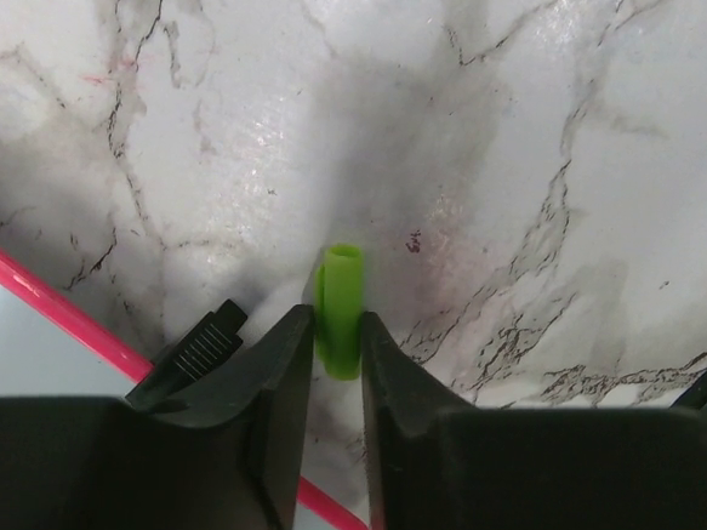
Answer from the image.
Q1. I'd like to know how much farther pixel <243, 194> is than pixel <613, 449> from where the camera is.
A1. 10.5 cm farther.

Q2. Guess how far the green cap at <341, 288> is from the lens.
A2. It's 13.8 cm away.

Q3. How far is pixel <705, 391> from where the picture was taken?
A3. It's 15.9 cm away.

